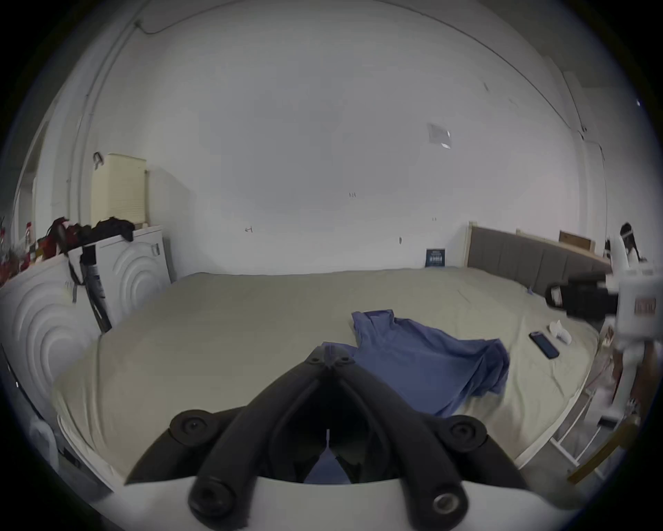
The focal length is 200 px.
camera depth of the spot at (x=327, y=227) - 117.5 centimeters.
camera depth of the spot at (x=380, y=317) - 56.6 centimeters.
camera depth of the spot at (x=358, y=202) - 115.9 centimeters.
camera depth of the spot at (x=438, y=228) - 127.3 centimeters.
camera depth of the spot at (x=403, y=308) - 71.2 centimeters.
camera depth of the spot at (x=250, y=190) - 105.9 centimeters.
